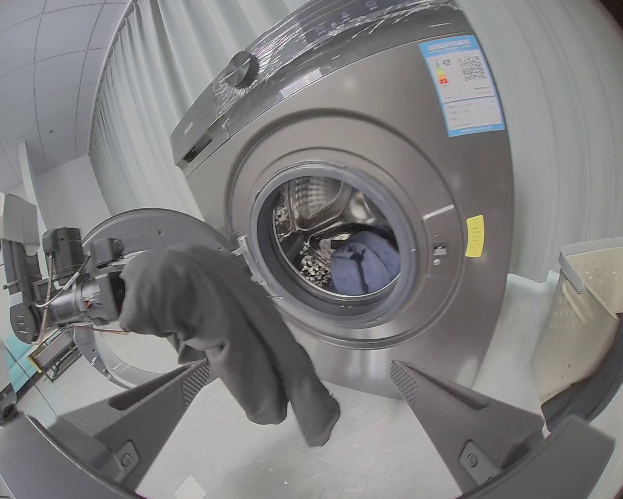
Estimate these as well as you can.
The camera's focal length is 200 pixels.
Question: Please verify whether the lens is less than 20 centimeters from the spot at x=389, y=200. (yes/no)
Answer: No

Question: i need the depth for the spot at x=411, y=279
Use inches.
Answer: 11.2 inches

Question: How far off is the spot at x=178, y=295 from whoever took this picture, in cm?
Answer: 13.8 centimeters

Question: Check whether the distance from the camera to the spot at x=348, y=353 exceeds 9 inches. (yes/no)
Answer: Yes

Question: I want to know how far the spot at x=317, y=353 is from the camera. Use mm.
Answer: 500 millimeters

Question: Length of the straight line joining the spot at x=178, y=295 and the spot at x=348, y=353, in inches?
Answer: 16.4 inches

